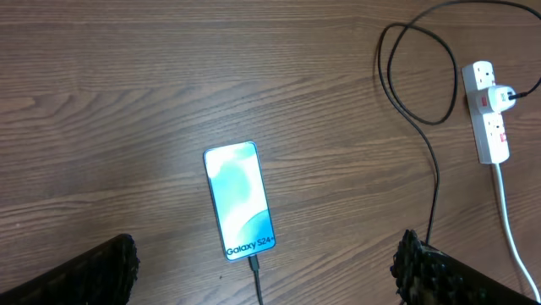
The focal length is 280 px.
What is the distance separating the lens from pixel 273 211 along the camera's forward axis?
41.4cm

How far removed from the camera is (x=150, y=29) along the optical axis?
37.2 centimetres

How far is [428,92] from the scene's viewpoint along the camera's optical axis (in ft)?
1.740

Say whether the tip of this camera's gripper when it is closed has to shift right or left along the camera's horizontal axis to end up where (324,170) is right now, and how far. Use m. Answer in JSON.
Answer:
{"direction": "right", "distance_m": 0.087}

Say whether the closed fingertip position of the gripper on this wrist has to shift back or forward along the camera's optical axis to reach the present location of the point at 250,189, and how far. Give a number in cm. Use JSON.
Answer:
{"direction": "forward", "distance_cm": 30.0}

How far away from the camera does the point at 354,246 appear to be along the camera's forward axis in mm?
457

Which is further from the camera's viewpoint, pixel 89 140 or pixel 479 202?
pixel 479 202

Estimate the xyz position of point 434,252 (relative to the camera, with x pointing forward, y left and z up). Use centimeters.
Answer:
(8.1, -4.8, -2.9)

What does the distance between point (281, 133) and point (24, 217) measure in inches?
13.28

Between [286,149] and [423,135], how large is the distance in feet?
0.904

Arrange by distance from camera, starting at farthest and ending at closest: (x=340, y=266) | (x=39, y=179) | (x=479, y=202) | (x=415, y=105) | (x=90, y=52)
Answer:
(x=479, y=202)
(x=415, y=105)
(x=340, y=266)
(x=90, y=52)
(x=39, y=179)

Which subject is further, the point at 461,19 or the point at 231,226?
the point at 461,19

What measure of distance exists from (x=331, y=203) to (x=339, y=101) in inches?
6.72

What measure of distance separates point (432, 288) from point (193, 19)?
0.419 metres

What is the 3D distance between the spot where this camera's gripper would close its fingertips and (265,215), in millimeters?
310

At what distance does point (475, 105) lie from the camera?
547 mm

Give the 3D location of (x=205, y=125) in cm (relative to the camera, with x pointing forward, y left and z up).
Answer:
(38.8, 9.2, 3.8)

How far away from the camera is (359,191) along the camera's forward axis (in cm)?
46.6

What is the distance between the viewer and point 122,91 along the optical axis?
356 millimetres

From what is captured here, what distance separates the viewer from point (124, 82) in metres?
0.357

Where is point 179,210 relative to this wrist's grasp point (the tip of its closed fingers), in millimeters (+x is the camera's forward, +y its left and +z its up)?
(275, 123, -44)

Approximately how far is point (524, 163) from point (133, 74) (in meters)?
0.804

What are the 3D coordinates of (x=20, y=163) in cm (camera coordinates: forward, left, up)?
(31.7, 29.2, -1.2)

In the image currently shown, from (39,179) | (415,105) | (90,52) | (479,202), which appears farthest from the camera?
(479,202)

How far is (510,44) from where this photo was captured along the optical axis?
621mm

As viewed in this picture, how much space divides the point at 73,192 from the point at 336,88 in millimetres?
405

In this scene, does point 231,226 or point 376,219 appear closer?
point 231,226
